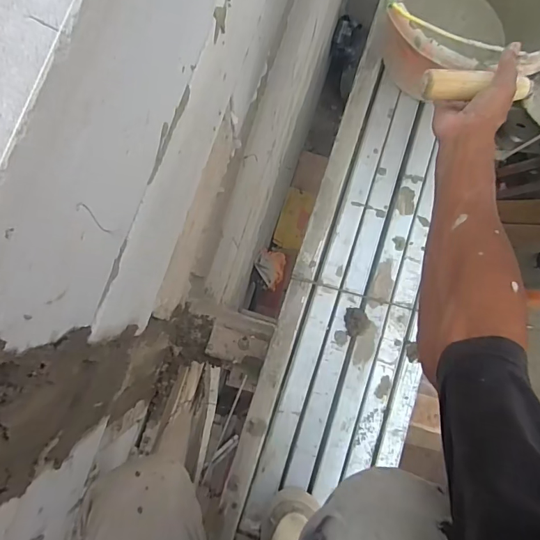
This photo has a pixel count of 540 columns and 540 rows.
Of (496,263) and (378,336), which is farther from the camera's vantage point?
(378,336)

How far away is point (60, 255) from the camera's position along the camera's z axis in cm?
28.3

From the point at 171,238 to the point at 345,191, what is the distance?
1.043ft

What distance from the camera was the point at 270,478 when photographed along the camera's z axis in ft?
2.217

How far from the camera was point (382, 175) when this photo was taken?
724 mm

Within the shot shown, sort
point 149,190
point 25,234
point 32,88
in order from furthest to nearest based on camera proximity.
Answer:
point 149,190, point 25,234, point 32,88

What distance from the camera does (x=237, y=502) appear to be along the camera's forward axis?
67.3 centimetres

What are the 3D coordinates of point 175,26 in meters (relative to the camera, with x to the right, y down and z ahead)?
(-0.075, -0.196, 0.334)

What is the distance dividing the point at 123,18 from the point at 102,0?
0.030 m

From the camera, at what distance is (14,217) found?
0.220 meters

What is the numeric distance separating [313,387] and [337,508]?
14.06 inches

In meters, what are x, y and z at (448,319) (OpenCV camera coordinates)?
(0.147, 0.040, 0.350)

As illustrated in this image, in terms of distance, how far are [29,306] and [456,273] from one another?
32.3cm

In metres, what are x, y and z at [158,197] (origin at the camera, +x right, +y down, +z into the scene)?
(-0.114, -0.075, 0.438)

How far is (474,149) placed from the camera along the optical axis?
43.7cm

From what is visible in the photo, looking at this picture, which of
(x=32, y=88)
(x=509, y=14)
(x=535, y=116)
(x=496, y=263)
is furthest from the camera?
(x=509, y=14)

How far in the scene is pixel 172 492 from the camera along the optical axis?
544 millimetres

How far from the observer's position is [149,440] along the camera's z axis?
0.775 metres

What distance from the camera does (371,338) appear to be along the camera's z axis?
69.6 cm

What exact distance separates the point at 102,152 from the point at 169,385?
572 millimetres

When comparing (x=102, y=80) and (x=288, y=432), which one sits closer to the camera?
(x=102, y=80)

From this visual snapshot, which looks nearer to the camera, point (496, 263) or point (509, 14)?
point (496, 263)

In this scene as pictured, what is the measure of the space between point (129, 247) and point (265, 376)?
1.202ft
